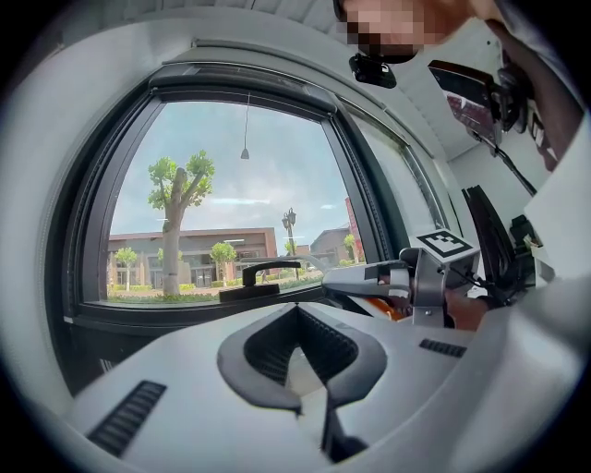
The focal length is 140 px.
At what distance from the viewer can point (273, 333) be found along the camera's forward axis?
7.6cm

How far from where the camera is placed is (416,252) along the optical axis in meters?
0.13

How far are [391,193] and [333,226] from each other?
0.841 feet

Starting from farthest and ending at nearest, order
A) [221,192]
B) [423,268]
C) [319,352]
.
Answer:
[221,192] → [423,268] → [319,352]

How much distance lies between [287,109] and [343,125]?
0.26 metres

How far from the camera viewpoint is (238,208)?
354 mm

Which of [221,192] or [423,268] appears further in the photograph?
[221,192]

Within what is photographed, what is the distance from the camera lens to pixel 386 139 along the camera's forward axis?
1.41 metres

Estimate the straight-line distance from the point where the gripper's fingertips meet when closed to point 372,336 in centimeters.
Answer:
6.1

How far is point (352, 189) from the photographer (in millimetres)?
492

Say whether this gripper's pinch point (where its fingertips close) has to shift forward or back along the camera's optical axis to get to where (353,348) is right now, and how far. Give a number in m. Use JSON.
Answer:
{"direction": "back", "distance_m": 0.056}

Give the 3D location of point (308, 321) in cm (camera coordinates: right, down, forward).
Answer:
(0.8, 5.9, 8.7)

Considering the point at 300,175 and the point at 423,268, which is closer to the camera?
the point at 423,268

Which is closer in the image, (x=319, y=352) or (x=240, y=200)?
(x=319, y=352)

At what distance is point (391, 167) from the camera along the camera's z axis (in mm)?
1198

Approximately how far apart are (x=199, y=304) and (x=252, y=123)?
60.7cm

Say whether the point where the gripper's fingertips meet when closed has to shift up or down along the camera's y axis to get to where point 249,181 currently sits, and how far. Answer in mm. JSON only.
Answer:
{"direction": "up", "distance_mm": 212}

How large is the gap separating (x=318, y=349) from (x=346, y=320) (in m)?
0.03

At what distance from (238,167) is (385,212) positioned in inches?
19.31

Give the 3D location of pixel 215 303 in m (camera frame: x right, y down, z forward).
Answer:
(-0.152, 0.127, 0.223)

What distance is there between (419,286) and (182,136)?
65.6 centimetres

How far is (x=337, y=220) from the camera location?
472 mm

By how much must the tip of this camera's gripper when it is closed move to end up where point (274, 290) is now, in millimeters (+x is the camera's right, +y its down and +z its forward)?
(-55, 61, 165)

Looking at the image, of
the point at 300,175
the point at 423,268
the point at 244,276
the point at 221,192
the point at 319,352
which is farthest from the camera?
the point at 300,175

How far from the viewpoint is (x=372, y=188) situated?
446mm

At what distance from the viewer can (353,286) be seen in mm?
153

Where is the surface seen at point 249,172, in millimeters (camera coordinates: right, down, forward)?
(-145, -192, 391)
